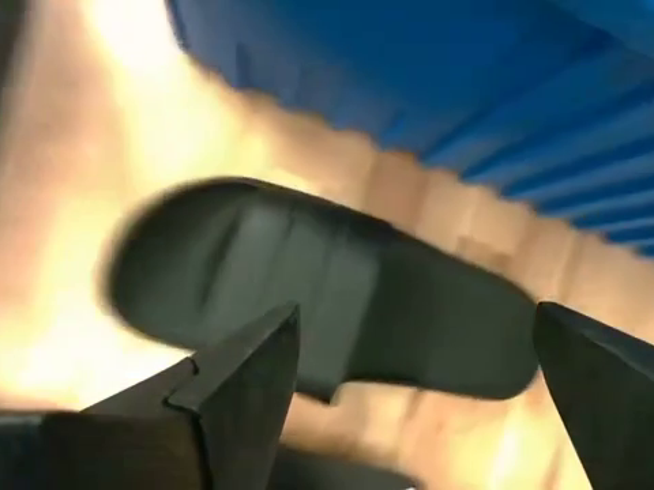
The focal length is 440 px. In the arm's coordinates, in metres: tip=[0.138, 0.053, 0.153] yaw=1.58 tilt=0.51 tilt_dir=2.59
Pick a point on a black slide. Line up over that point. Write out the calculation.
Black slide: at (330, 306)
Going straight down, the gripper lands at: (343, 305)
Offset right in the image ≈ -0.006 m
Offset up in the image ≈ 0.000 m
Image right, in the arm's axes = (cos(yaw), sin(yaw)) = (cos(1.58), sin(1.58)) = (-0.009, 1.000)
Image up, in the arm's axes = (-sin(yaw), cos(yaw)) = (-1.000, -0.009)
Move = offset right * image right + offset up * image up = -0.006 * (-0.009, 1.000) + 0.000 * (-1.000, -0.009) = (0.000, -0.006) m
Goal = tip + move = (0.138, 0.053) + (0.000, -0.006) = (0.138, 0.047) m
Distance to move = sqrt(0.000^2 + (-0.006)^2) = 0.006 m
Lined up already (within 0.02 m)? 0.006 < 0.02, so yes
